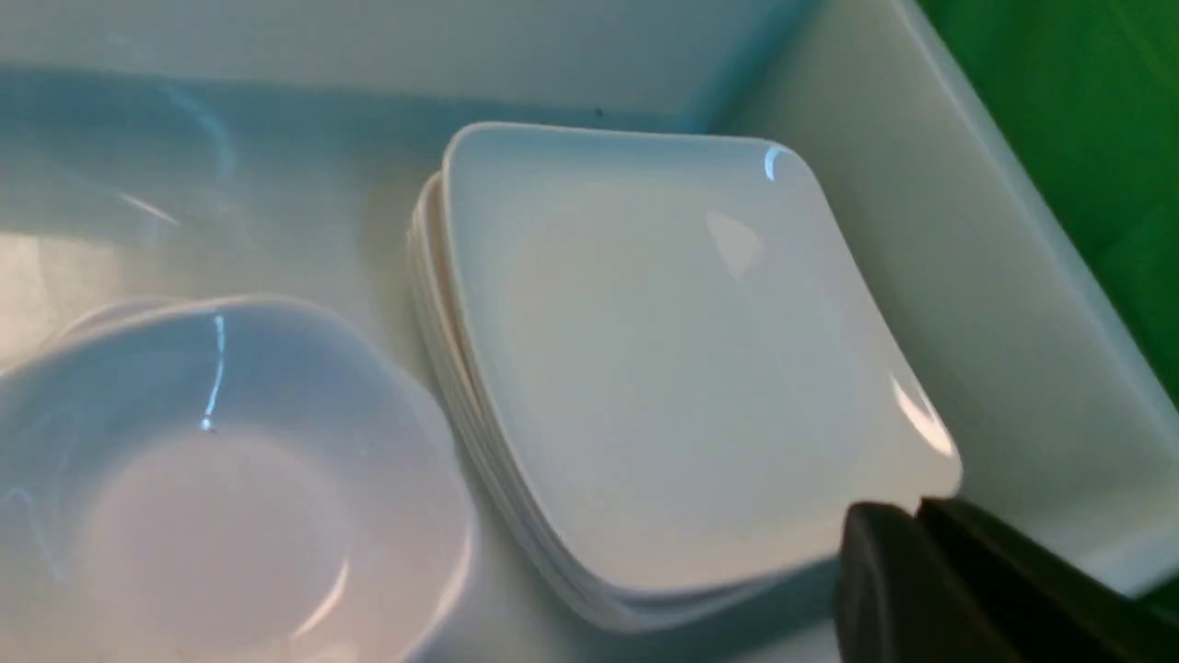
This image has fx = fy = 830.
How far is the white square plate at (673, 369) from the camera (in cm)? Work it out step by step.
Real span ≈ 22.4 cm
Opposite edges: (544, 126), (780, 578)
Apparent span = √((780 - 544)² + (578 - 126)²) = 510 px
Depth = focal length · real span / apparent span = 830 · 22.4 / 510 = 36.5 cm
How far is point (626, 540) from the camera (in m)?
0.319
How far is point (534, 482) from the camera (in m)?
0.311
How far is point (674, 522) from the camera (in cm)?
33.5
